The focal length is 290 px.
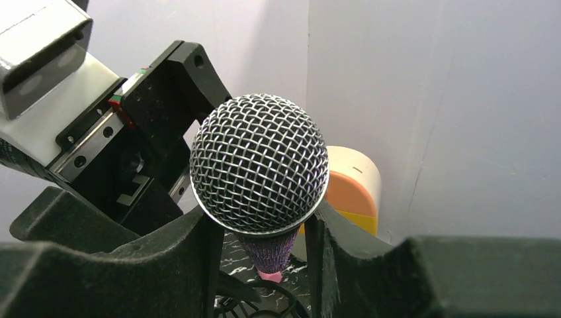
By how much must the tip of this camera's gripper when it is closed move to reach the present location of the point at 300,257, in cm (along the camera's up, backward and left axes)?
(-20.2, -51.1, -5.3)

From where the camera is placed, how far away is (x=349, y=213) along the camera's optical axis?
57.1cm

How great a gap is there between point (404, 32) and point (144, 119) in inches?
24.79

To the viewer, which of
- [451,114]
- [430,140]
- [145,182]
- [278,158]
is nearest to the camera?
[278,158]

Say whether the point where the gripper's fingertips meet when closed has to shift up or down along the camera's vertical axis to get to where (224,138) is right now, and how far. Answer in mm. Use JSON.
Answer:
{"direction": "up", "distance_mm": 25}

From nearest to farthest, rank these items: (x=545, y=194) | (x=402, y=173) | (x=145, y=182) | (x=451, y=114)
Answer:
(x=145, y=182) < (x=545, y=194) < (x=451, y=114) < (x=402, y=173)

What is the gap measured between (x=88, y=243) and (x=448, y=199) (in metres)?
0.654

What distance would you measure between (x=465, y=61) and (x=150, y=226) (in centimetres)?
60.3

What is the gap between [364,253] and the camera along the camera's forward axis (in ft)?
0.215

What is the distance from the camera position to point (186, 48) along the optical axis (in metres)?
0.169

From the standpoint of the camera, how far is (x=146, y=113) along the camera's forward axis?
0.160 m

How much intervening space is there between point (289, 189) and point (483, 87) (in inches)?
22.92

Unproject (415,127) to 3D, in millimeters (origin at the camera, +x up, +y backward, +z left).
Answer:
(77, -641, -302)

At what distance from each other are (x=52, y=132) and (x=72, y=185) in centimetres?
2.7

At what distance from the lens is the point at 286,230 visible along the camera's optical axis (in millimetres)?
99

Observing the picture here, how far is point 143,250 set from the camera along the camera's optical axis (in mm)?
70

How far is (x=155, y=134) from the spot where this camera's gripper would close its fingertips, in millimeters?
76

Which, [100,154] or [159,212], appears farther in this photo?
[159,212]

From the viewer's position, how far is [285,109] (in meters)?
0.098

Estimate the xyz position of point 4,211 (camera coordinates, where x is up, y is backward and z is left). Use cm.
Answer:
(-9.9, -56.9, 55.3)

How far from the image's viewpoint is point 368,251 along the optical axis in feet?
0.229

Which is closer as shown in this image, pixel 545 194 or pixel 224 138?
pixel 224 138

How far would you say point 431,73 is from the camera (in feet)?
1.936

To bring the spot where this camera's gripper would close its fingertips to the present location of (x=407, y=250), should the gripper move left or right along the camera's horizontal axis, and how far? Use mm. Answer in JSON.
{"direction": "right", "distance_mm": 25}

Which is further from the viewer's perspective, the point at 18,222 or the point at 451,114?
the point at 451,114

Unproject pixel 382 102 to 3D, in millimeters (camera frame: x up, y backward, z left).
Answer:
(146, -702, -248)

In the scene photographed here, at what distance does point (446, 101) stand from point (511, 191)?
0.202 meters
